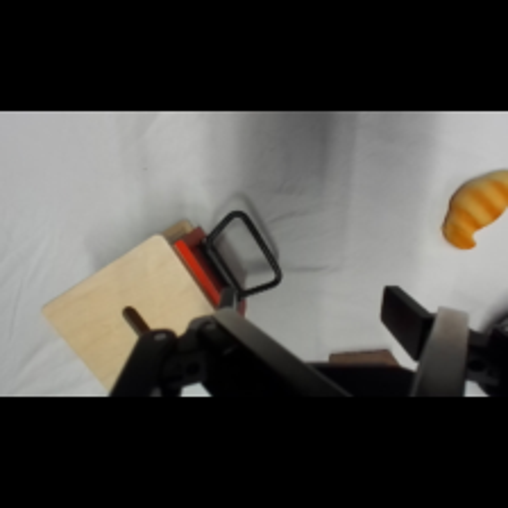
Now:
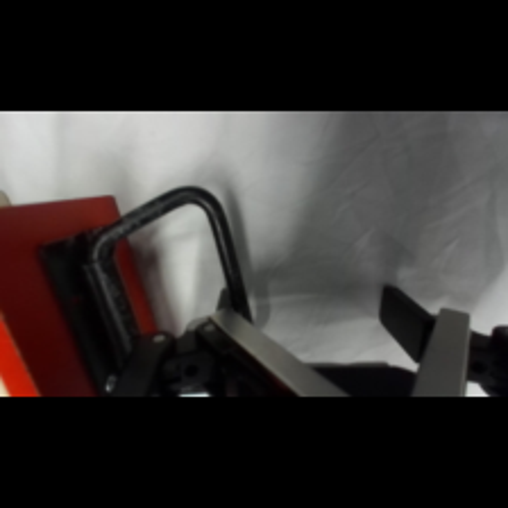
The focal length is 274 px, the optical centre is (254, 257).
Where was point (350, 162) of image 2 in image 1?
[338, 172]
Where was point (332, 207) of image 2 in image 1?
[335, 191]
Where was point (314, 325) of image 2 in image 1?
[339, 243]
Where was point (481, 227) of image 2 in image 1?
[393, 184]
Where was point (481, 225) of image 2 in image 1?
[393, 184]
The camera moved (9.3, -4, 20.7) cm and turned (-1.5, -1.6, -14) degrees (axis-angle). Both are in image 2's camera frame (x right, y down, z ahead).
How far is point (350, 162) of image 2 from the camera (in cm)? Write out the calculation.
Match in image 1: (338, 172)
Lens distortion: small
Corrected for the turn = (338, 172) rotated by (1.5, 1.6, 14) degrees = (366, 188)
Parallax in y = 188 - 162 = 26 px
Pixels from centre = 188 - 257 = -69 px
Depth = (focal length * move down - pixels from centre * move ahead) / parallax = (274 * (-4) - (-69) * 20.7) / 26 = (-1096 - (-1428.3)) / 26 = 332.3 / 26 = 12.8 cm
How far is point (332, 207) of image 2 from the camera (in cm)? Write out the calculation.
Match in image 1: (335, 191)
Lens distortion: small
Corrected for the turn = (335, 191) rotated by (1.5, 1.6, 14) degrees = (359, 206)
Parallax in x = 359 - 332 = 27 px
Pixels from centre = 359 - 254 = 105 px
Depth = (focal length * move right - pixels from centre * move ahead) / parallax = (274 * 9.3 - 105 * 20.7) / 27 = (2548.2 - 2173.5) / 27 = 374.7 / 27 = 13.9 cm
